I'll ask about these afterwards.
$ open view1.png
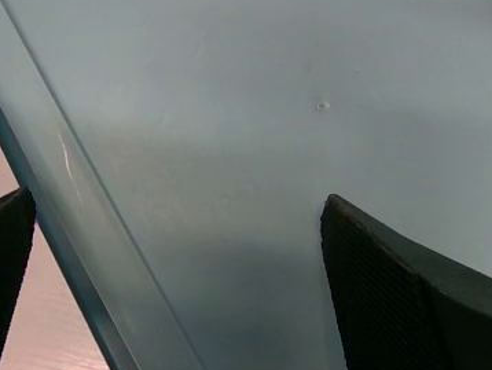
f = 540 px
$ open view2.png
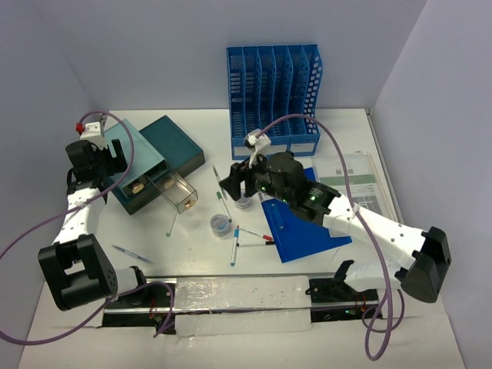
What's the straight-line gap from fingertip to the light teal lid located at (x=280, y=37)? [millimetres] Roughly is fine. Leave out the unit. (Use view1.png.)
58

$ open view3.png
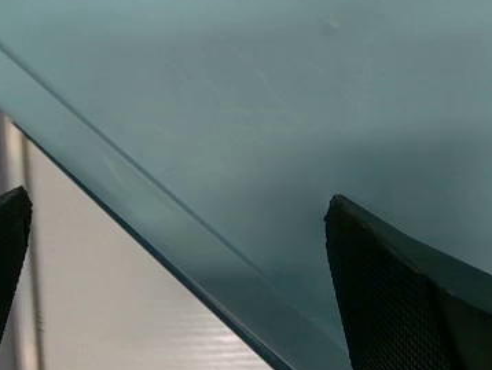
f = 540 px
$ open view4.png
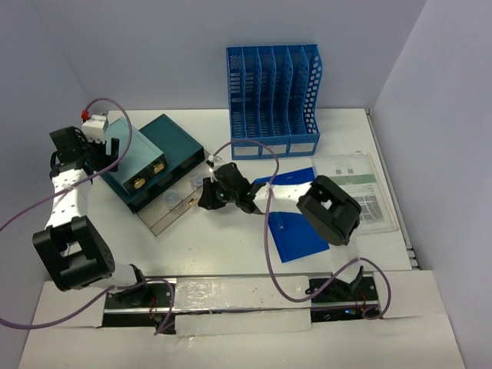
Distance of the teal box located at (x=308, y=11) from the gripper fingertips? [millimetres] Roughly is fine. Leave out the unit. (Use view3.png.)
66

